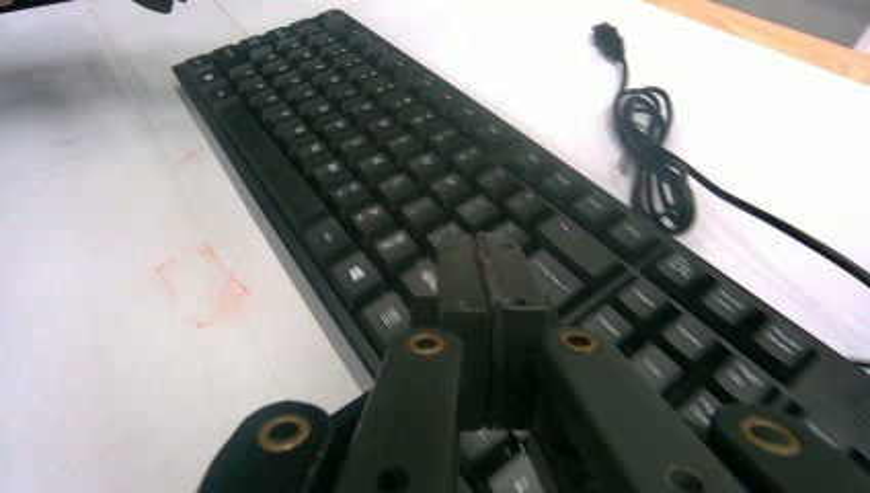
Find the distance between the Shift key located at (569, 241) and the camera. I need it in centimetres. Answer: Approximately 17.5 cm.
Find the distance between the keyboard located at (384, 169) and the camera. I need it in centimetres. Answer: Approximately 20.8 cm.
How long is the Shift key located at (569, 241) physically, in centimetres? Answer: Approximately 3.2 cm.
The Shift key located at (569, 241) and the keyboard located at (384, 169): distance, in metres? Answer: Approximately 0.089 m.
